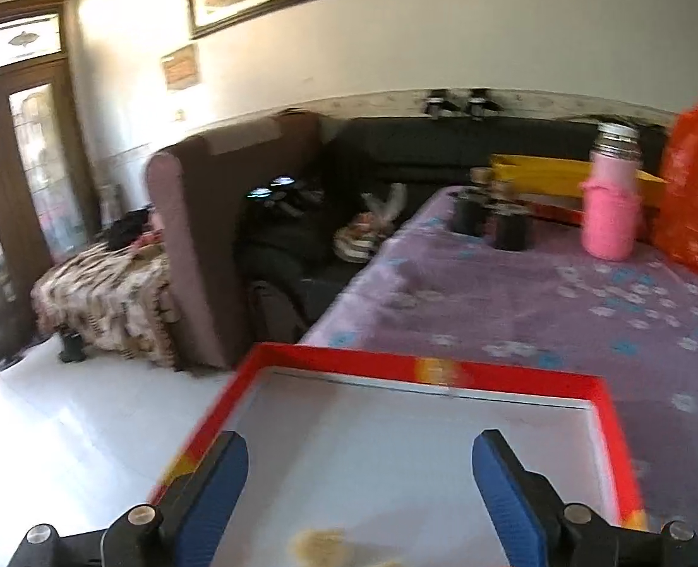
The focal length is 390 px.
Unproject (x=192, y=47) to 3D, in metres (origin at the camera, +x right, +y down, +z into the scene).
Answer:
(-0.970, -1.509, 1.976)

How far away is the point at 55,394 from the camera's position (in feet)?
5.028

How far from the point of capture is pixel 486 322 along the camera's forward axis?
0.355m

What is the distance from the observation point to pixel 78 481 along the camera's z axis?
1.050 m

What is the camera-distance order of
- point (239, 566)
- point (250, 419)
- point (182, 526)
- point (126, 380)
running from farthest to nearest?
point (126, 380) > point (250, 419) > point (239, 566) > point (182, 526)

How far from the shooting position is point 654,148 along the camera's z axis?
1232mm

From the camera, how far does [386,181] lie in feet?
5.467

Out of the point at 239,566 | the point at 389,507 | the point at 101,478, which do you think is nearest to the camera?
the point at 239,566

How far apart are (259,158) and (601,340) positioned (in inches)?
56.31

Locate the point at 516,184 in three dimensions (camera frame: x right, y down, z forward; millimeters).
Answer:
(249, -156, 538)

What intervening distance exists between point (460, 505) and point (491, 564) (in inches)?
1.61

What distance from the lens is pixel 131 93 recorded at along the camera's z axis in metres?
2.281

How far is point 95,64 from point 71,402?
8.389 ft

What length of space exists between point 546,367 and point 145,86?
9.530 ft

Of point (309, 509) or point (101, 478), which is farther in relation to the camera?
point (101, 478)

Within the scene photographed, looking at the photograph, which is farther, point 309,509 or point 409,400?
point 409,400

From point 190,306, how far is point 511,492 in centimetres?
147.6

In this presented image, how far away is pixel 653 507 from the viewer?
0.155m

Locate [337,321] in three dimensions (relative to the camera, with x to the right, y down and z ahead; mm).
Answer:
(-11, 36, 376)

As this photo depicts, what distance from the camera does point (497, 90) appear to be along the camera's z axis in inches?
61.08

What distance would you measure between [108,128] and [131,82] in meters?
0.460

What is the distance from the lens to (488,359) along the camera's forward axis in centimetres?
30.6

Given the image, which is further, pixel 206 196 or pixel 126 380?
pixel 126 380
